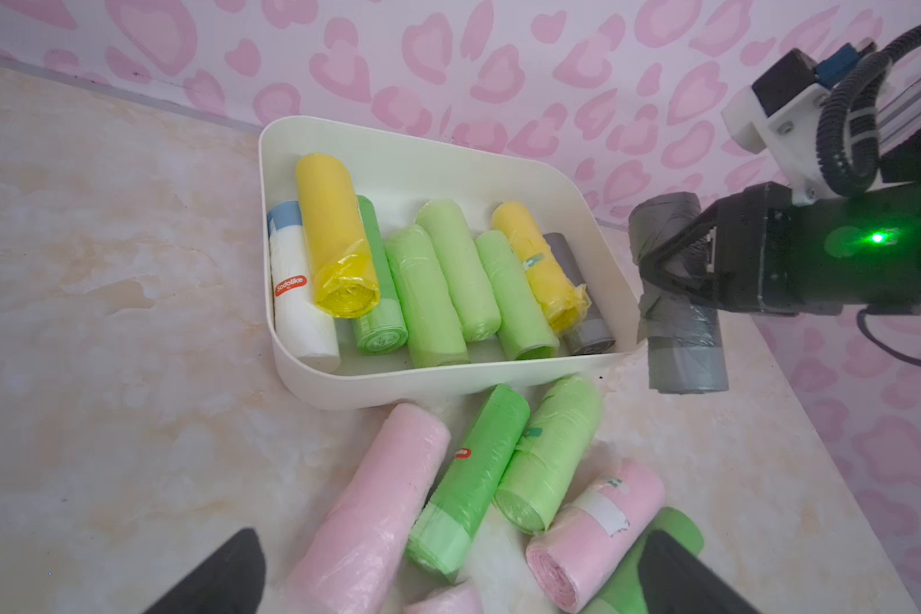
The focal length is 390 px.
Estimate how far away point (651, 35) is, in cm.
43.5
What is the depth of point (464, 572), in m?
0.288
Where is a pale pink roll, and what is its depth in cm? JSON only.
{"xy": [338, 582], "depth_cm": 22.0}
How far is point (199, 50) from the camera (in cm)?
39.4
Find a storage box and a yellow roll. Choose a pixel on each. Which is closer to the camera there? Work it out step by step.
Storage box: pixel (407, 170), depth ≈ 42.7 cm
Yellow roll: pixel (345, 280), depth ≈ 27.9 cm
Depths: 27.9 < 42.7
Closer to the camera: yellow roll
